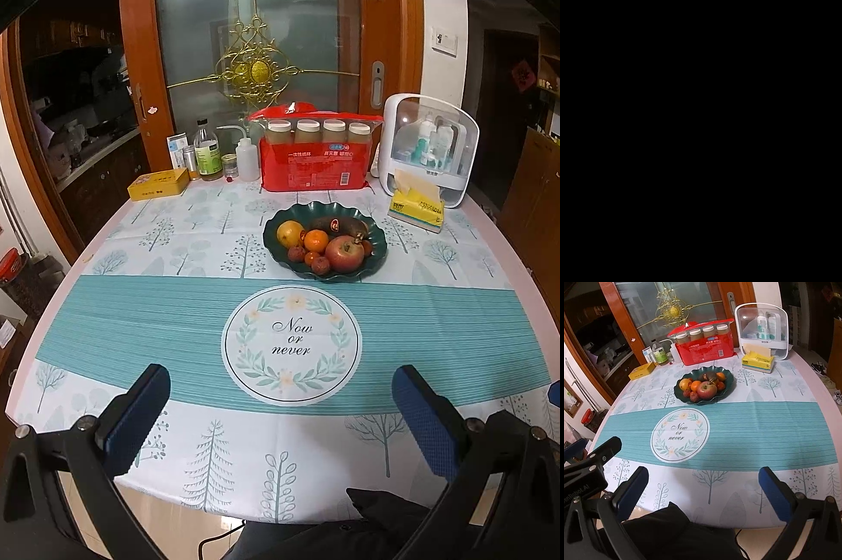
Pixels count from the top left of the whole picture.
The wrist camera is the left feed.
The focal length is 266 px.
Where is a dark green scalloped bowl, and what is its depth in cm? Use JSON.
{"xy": [379, 255], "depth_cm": 46.0}
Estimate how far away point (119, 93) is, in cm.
148.5
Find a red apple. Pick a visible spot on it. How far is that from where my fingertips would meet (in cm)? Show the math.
Where the fingertips would meet: at (277, 361), depth ≈ 13.1 cm
Red apple: at (346, 253), depth ≈ 41.5 cm
Forward = object depth − fingertip depth = 41.5 − 13.1 = 28.4 cm
Right of the fingertips ≈ 11.0 cm
Down from the fingertips ≈ -9.7 cm
Total distance = √(forward² + right² + down²) = √(28.4² + 11.0² + (-9.7)²) = 32.0 cm
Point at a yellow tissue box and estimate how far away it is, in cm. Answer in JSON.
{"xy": [416, 209], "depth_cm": 53.2}
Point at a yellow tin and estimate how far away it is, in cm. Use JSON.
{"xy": [158, 184], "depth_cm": 68.1}
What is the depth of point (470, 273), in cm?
44.9
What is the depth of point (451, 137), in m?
0.497
